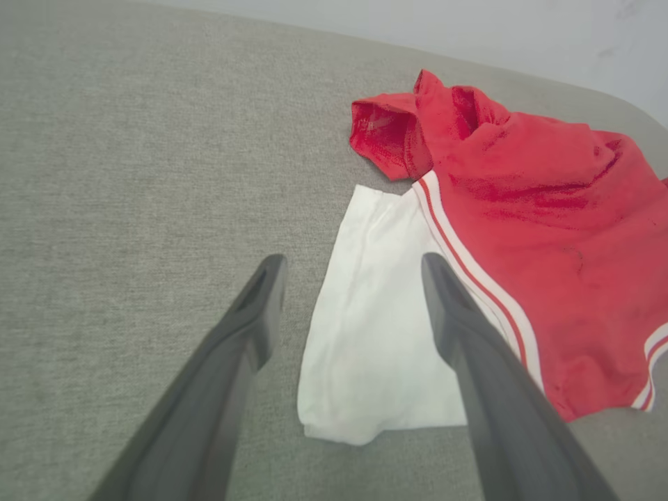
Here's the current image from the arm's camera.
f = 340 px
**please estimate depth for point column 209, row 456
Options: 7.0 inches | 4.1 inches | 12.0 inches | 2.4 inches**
2.4 inches

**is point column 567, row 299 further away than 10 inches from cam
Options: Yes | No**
No

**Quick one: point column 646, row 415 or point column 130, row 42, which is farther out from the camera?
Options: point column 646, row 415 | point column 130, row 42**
point column 130, row 42

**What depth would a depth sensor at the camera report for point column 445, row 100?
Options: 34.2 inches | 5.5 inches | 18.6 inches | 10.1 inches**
10.1 inches

